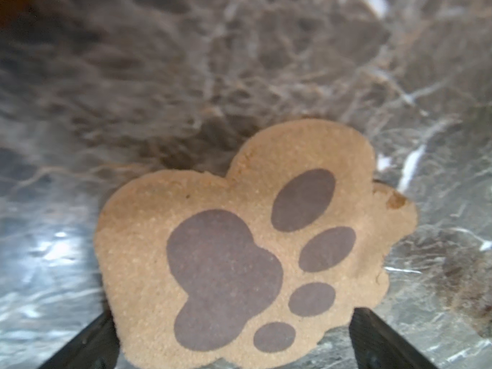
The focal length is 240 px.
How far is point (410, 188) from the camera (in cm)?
10.0
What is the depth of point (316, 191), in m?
0.08
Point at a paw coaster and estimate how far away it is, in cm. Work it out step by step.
Pixel: (228, 255)
Edge pixels: (111, 309), (404, 197)
Apparent size = sqrt((404 - 111)**2 + (309 - 197)**2) = 314 px
Real size ~ 11.5 cm
Distance from the camera = focal length * real size / apparent size = 240 * 11.5 / 314 = 8.8 cm
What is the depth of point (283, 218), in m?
0.08
